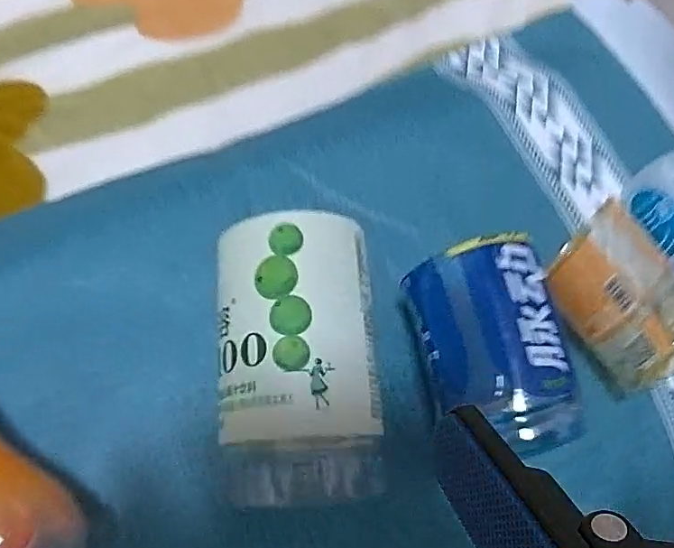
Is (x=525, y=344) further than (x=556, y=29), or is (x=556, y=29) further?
(x=556, y=29)

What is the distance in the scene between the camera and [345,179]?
0.945 ft

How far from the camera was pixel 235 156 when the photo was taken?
290mm

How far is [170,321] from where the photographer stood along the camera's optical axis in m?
0.245

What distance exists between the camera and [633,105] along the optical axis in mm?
347

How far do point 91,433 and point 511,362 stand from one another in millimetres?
175

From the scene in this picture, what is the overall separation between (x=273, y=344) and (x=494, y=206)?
16.5cm

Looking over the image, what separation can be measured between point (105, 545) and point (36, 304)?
0.388ft

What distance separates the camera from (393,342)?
25.8 cm

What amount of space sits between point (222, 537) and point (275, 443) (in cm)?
7.0

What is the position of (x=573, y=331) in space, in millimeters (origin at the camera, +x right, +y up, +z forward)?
(126, -31, 274)

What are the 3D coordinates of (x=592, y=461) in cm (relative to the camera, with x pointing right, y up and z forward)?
(13.4, -9.3, 25.1)

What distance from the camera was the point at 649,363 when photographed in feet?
0.747

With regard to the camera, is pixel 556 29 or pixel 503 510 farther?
pixel 556 29

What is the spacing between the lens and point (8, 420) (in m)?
0.213

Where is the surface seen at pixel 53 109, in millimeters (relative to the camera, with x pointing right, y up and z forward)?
(-278, 166, 486)

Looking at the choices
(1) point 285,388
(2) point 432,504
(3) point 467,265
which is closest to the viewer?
(1) point 285,388

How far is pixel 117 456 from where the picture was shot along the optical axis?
218 millimetres

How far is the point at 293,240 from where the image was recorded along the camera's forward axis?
199 millimetres

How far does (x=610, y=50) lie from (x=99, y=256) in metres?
0.383

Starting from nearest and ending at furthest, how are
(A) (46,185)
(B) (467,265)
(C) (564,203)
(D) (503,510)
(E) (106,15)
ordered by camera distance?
(D) (503,510)
(B) (467,265)
(C) (564,203)
(A) (46,185)
(E) (106,15)

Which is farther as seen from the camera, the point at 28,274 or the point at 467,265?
the point at 28,274

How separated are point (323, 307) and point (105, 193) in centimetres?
15.2
